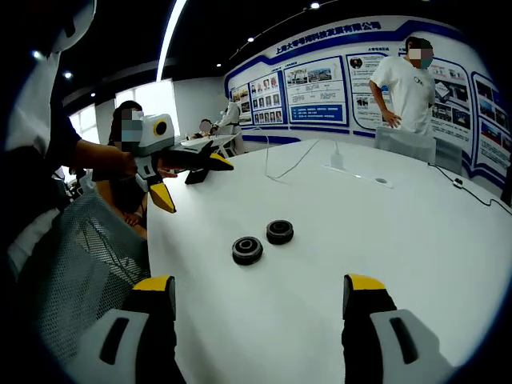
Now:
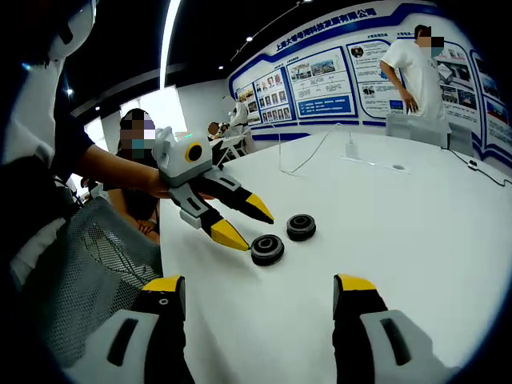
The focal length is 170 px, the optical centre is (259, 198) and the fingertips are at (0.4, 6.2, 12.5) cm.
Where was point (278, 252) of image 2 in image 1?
[257, 253]
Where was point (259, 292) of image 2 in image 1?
[240, 291]
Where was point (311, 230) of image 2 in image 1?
[289, 234]
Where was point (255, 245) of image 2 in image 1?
[236, 245]
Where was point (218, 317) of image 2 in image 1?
[200, 311]
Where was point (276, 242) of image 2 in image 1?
[255, 244]
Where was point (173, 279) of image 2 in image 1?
[162, 278]
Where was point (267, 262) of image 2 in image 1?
[246, 262]
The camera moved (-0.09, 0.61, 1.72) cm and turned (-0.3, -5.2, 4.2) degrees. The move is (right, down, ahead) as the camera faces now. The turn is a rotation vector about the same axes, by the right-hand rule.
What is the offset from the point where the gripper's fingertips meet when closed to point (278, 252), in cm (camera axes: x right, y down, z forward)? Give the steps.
Match in image 1: (257, 253)
Lens distortion: small
Without the rotation = (257, 253) rotated by (0.3, 5.2, -4.2) degrees = (276, 252)
Parallax in x = 276 - 278 = -2 px, too small to triangulate
Depth ~ 19.7 cm
Right of the camera ~ 2.4 cm
Down from the camera ~ 6.5 cm
Offset = (right, down, depth) - fingertips = (2.4, 6.5, 19.7) - (0.4, 6.2, 12.5) = (2.0, 0.3, 7.2) cm
Between the fingers? no
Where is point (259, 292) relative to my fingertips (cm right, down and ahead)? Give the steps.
Match in image 1: (240, 291)
Lens distortion: too large to triangulate
Depth ~ 16.8 cm
Right of the camera ~ 0.0 cm
Down from the camera ~ 10.4 cm
Offset = (right, down, depth) - fingertips = (0.0, 10.4, 16.8) - (0.4, 6.2, 12.5) = (-0.4, 4.2, 4.3) cm
Between the fingers? no
